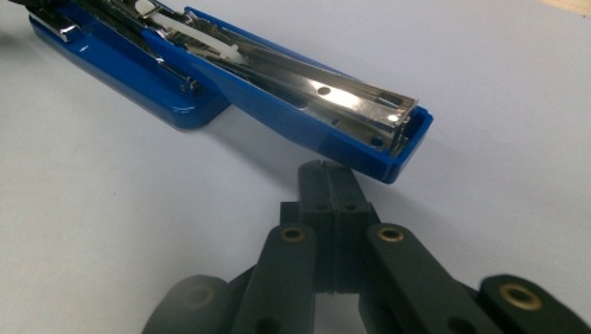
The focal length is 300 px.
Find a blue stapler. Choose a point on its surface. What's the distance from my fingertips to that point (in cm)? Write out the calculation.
Where the fingertips would meet: pixel (318, 184), depth ≈ 11.2 cm
Blue stapler: pixel (183, 61), depth ≈ 11.8 cm
Ahead = object depth - fingertip depth = 11.8 - 11.2 = 0.6 cm
Right of the fingertips ≈ -5.3 cm
Down from the fingertips ≈ -4.8 cm
Total distance = √(ahead² + right² + down²) = √(0.6² + (-5.3)² + (-4.8)²) = 7.2 cm
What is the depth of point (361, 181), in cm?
12.1
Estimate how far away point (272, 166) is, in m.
0.124
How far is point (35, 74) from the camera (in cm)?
15.2
